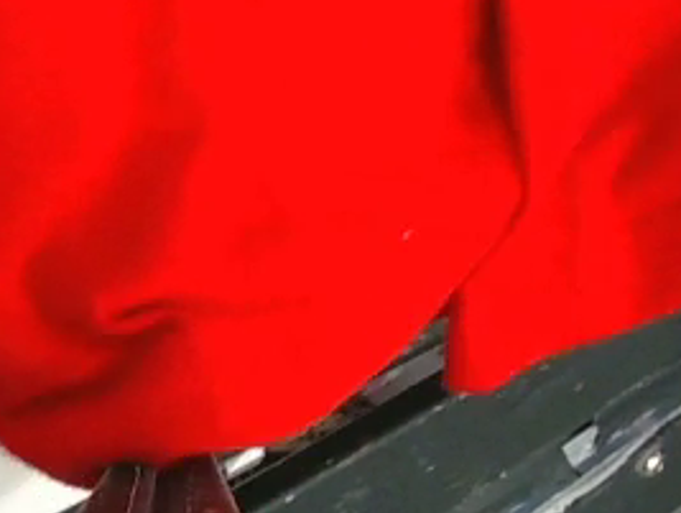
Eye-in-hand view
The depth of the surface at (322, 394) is 16.9 cm.
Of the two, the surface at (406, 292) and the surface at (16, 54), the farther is the surface at (406, 292).
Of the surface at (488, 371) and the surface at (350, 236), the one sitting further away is the surface at (488, 371).
